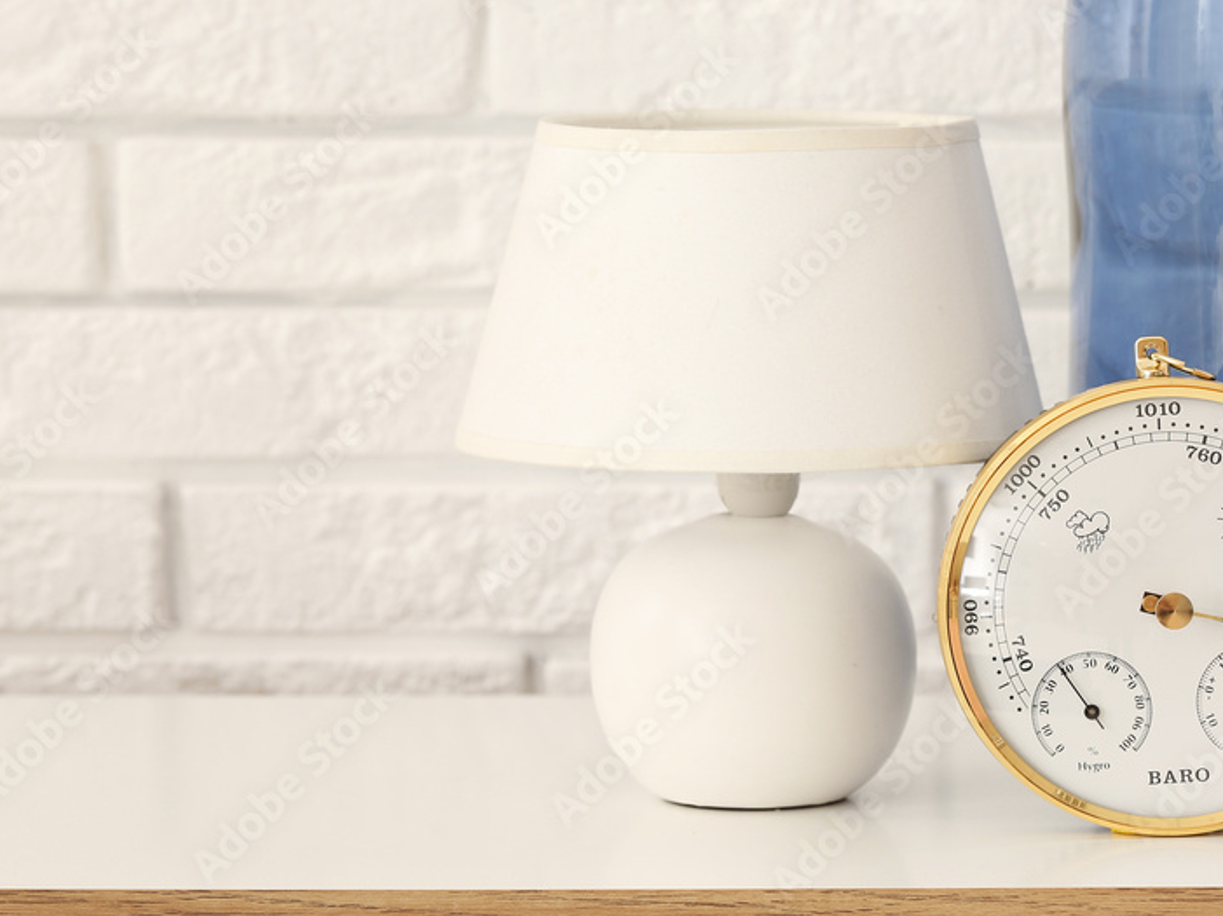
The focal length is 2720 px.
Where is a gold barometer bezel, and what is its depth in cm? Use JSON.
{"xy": [1075, 416], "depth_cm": 79.6}
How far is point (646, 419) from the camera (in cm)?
78.9
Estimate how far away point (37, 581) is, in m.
1.065
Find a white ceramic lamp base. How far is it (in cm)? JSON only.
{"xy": [752, 658], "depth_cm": 82.7}
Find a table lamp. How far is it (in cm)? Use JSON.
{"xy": [756, 396], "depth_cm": 78.6}
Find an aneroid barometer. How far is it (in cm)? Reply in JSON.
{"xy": [1169, 604], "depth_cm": 80.4}
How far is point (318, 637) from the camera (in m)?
1.069
